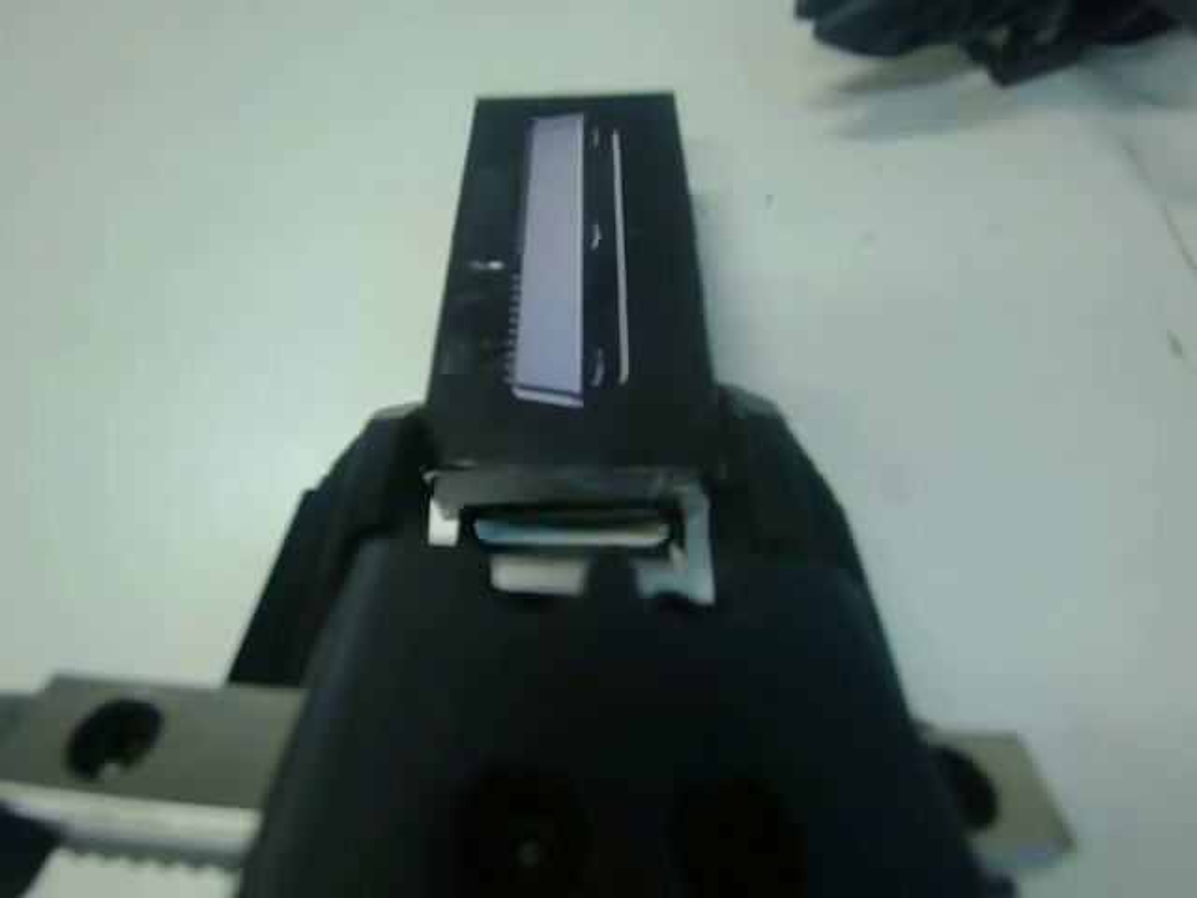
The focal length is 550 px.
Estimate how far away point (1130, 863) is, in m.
0.111
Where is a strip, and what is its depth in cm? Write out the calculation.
Location: (554, 260)
Edge pixels: (521, 257), (582, 259)
Apparent size = sqrt((582 - 521)^2 + (259 - 257)^2) = 61 px
Real size ≈ 1.4 cm
Distance from the camera = focal length * real size / apparent size = 550 * 1.4 / 61 = 12.6 cm
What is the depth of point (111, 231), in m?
0.190
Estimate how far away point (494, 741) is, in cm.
4.3
